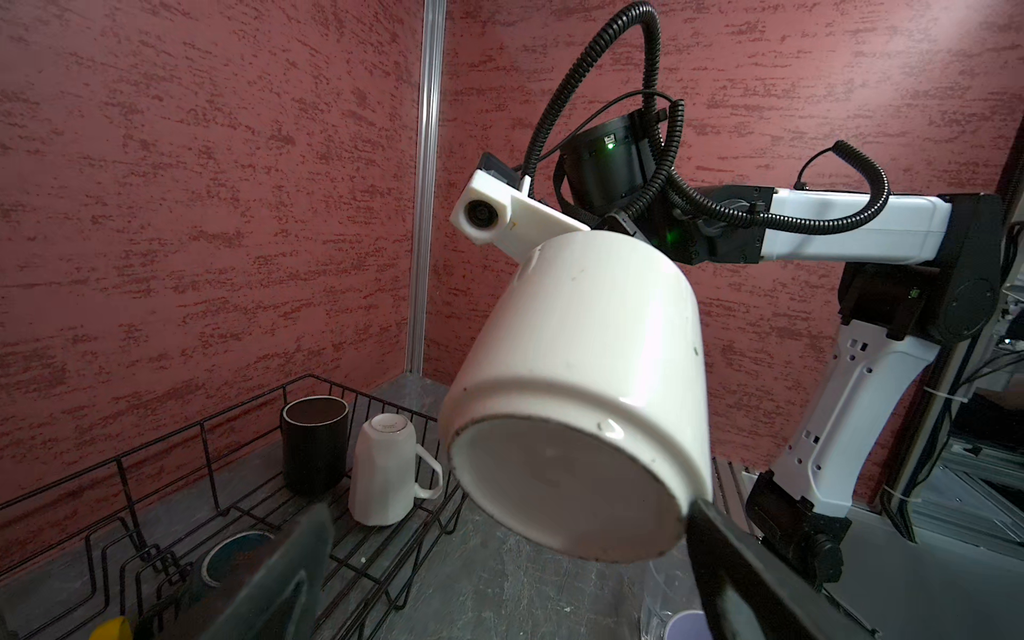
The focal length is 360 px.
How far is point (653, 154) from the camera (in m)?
0.27
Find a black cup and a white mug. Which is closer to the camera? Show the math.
Black cup: at (314, 418), depth ≈ 49.3 cm
White mug: at (385, 489), depth ≈ 44.1 cm
Depths: 44.1 < 49.3
Closer to the camera: white mug
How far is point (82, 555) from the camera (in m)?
0.40
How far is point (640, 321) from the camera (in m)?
0.10
